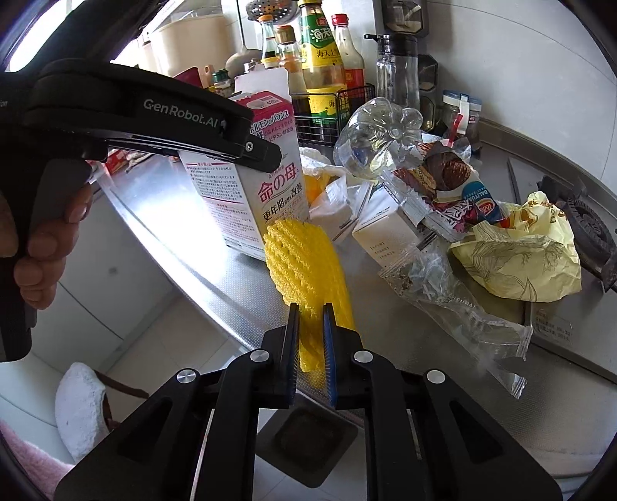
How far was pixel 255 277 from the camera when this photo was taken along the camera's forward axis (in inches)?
7.63

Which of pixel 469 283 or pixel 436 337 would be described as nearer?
pixel 436 337

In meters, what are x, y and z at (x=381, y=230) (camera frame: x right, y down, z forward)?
(0.049, -0.016, 0.154)

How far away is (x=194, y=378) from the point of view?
0.204 ft

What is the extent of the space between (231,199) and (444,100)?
0.456 m

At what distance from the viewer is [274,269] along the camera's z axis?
13.8cm

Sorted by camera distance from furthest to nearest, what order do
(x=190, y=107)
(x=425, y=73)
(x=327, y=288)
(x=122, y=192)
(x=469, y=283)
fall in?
(x=122, y=192), (x=425, y=73), (x=469, y=283), (x=327, y=288), (x=190, y=107)

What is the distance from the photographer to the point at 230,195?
0.472 feet

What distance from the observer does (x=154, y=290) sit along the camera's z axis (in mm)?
1035

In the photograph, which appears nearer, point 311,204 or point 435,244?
point 435,244

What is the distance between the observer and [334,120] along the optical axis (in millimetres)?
328

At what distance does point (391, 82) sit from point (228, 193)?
31.6cm

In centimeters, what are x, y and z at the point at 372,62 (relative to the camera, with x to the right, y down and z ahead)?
(12.5, -37.0, 33.5)

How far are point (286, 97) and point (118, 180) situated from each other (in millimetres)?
631

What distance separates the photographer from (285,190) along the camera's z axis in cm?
16.3

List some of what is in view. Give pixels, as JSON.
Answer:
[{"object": "yellow net", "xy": [309, 262]}]

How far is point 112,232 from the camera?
2.442ft

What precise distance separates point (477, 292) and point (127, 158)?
89.7 cm
